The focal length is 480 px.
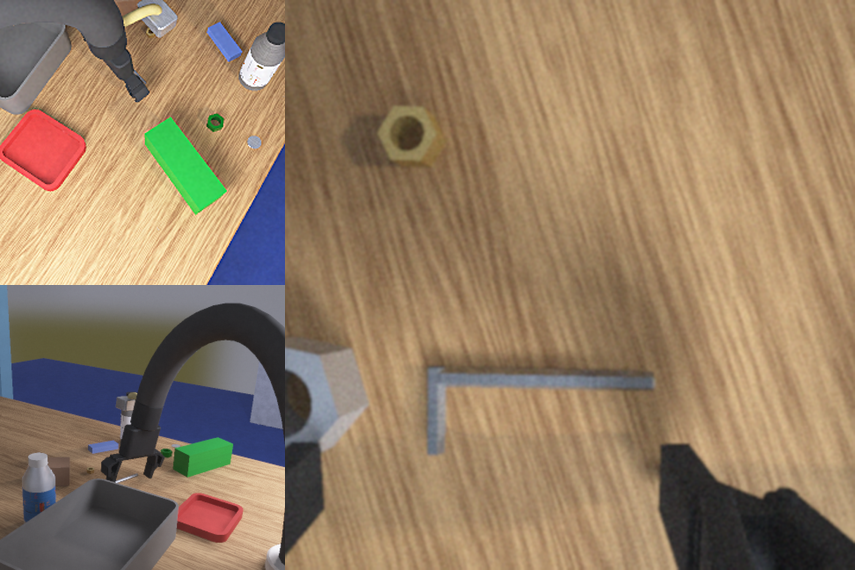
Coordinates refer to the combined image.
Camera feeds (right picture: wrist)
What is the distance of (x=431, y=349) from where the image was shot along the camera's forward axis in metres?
0.150

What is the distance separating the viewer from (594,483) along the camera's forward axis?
0.475 ft

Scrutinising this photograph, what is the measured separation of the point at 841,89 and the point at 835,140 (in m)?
0.015

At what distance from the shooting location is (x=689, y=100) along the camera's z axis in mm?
143

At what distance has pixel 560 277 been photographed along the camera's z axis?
14.6 centimetres

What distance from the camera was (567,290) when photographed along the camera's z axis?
0.146 metres

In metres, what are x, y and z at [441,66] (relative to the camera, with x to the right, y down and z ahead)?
(-0.041, -0.069, 0.151)

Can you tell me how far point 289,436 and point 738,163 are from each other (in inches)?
6.06

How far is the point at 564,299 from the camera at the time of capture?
146 millimetres

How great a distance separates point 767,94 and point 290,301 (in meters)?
0.162

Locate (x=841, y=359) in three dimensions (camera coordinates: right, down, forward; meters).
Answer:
(0.078, 0.022, 0.138)

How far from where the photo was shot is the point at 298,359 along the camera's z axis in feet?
0.449

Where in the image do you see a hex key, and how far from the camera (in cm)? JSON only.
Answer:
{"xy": [517, 381], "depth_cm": 14.2}

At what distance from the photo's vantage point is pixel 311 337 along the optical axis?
155 mm

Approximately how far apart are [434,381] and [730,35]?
0.136 m
